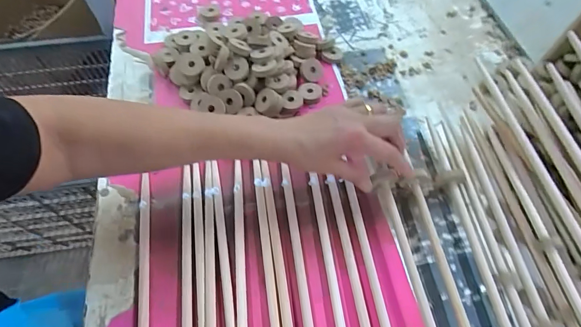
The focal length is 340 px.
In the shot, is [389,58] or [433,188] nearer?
[433,188]

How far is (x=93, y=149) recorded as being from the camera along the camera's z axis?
0.317 meters

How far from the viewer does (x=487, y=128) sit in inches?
18.80

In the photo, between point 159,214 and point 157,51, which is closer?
point 159,214

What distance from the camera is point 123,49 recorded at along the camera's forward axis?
1.832ft

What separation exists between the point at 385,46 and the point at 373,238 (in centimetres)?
33.3

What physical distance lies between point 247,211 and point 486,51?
18.56 inches

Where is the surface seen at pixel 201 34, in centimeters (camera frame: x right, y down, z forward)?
(-14.8, -21.4, 56.2)

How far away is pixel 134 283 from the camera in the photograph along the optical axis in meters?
0.378

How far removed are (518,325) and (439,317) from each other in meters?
0.081

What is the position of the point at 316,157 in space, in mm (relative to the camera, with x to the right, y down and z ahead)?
(29, -7, 369)

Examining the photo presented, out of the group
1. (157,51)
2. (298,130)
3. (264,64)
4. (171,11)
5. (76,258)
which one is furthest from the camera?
(76,258)

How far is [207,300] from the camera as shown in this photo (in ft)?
1.220

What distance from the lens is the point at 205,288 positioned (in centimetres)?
37.8

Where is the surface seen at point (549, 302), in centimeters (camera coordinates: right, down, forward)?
(28.0, 15.0, 36.6)

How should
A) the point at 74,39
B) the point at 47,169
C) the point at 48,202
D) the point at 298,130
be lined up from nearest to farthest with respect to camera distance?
1. the point at 47,169
2. the point at 298,130
3. the point at 48,202
4. the point at 74,39

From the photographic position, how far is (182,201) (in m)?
0.419

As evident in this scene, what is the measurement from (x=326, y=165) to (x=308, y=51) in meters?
0.238

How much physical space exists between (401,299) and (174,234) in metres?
0.273

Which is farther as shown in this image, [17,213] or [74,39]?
[74,39]

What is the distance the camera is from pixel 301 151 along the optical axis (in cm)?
36.3

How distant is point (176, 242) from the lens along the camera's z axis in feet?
1.328

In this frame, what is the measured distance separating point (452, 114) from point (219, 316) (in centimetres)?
41.5
